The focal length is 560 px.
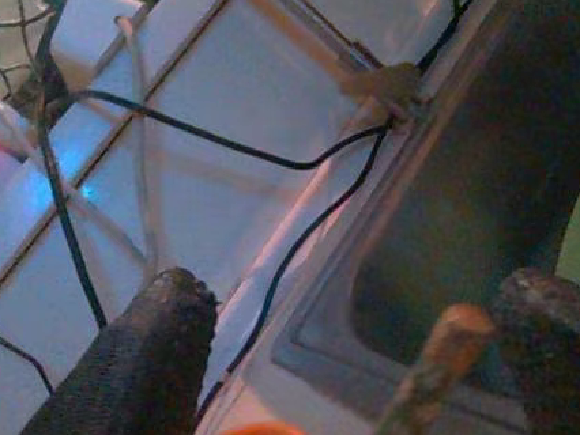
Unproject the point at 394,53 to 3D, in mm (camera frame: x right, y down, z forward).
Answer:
(106, -166, 570)

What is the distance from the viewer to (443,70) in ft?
1.752

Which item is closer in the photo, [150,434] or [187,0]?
[150,434]

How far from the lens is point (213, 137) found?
419 mm

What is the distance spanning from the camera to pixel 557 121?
0.483 metres

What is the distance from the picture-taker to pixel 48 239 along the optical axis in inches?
17.06

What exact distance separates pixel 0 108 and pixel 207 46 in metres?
0.173

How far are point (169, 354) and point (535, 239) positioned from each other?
17.74 inches

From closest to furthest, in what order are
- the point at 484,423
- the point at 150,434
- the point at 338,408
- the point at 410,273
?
the point at 150,434
the point at 484,423
the point at 338,408
the point at 410,273

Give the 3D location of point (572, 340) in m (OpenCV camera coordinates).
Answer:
(0.040, 0.017, 0.075)

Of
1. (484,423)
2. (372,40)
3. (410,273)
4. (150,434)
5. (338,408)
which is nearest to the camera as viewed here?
(150,434)

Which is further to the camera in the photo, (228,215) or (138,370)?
(228,215)

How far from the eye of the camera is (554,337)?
7.9 cm

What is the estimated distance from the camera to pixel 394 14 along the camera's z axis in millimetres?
570

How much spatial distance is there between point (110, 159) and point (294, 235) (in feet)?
0.566

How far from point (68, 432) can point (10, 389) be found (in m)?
0.420

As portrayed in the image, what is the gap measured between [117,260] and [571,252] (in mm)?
355

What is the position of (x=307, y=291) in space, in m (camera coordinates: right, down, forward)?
(0.014, 0.063, 0.457)

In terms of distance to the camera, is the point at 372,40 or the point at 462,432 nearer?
the point at 462,432

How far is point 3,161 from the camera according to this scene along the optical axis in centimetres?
46.0

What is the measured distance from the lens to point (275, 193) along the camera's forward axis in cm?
51.4

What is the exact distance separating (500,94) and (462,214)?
0.113 metres

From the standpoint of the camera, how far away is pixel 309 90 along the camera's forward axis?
1.731ft
